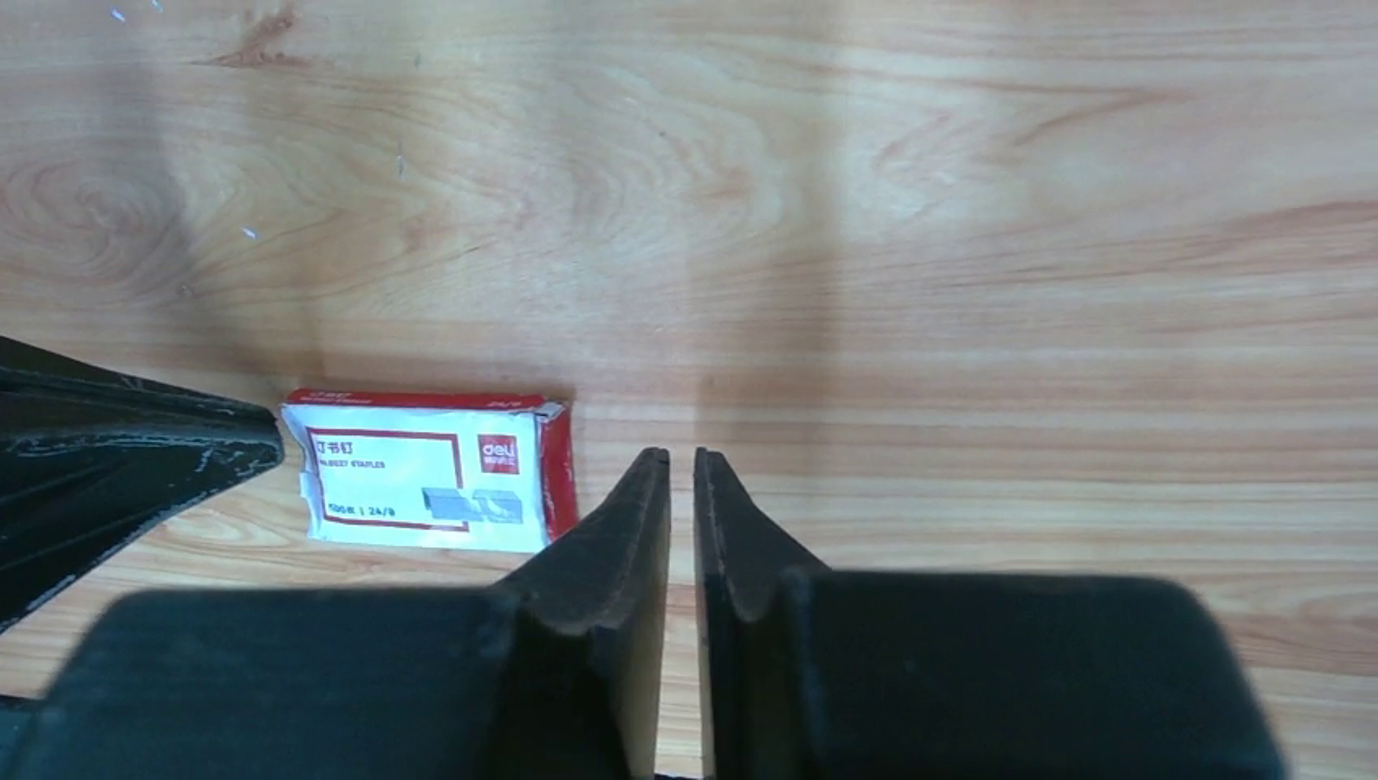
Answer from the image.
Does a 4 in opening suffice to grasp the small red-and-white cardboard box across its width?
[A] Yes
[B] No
A

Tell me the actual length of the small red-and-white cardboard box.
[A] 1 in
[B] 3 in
B

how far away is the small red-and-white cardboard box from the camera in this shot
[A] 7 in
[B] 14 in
A

